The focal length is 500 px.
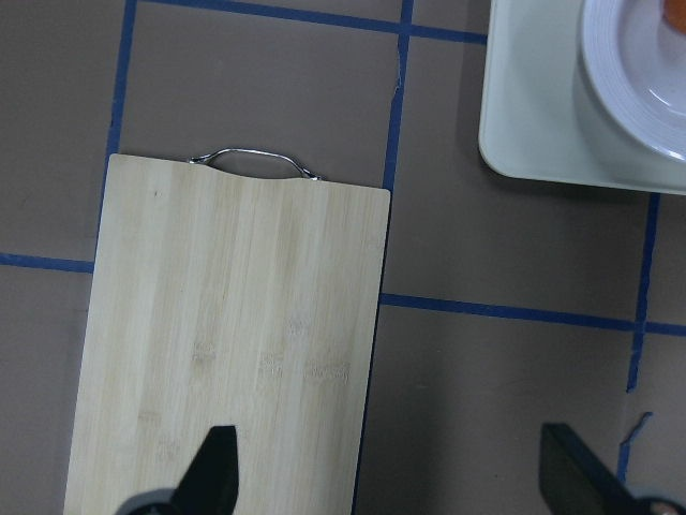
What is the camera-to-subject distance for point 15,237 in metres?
0.43

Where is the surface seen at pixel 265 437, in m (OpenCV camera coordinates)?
(-0.068, 0.150, 0.421)

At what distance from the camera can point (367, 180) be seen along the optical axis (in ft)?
1.44

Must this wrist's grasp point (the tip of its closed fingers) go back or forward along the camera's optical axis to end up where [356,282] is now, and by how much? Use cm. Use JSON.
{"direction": "forward", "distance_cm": 26.6}

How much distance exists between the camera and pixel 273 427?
42.1cm

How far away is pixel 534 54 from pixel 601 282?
8.37 inches

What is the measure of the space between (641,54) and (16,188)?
0.57 metres

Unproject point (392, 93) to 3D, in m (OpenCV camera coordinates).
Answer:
(0.042, -0.147, 0.440)

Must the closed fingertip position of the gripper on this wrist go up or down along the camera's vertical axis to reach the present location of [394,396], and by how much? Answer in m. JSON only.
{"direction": "down", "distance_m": 0.063}

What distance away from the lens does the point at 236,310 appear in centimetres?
42.1

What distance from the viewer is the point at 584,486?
117 mm

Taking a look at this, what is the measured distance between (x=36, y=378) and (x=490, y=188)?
42.9 cm

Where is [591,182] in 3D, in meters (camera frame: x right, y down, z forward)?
(0.217, -0.068, 0.439)

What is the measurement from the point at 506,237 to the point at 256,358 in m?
0.24

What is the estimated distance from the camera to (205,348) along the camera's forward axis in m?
0.42

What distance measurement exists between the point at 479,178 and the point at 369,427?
0.789 feet

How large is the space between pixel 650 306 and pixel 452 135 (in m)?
0.23

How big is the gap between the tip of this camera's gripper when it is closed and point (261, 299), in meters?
0.28

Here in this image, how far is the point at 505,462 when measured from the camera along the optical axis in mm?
440

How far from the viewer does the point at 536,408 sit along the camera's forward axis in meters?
0.44

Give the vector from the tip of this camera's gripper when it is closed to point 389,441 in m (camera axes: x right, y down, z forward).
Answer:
(0.026, 0.102, 0.277)

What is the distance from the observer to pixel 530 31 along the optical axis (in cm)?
44.3
